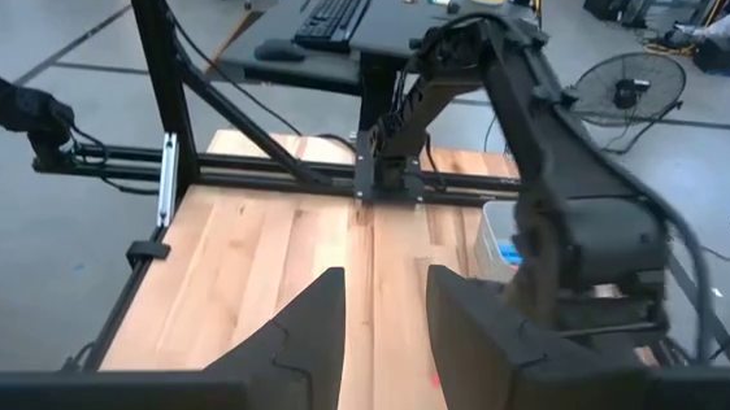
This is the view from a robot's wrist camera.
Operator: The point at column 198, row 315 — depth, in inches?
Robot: About 22.0 in
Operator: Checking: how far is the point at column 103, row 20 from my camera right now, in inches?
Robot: About 132.1 in
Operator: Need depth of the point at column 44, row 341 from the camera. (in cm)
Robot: About 134.1 cm
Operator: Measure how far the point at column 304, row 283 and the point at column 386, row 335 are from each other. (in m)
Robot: About 0.142 m
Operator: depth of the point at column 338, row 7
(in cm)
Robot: About 126.0 cm
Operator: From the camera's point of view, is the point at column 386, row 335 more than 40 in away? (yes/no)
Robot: No
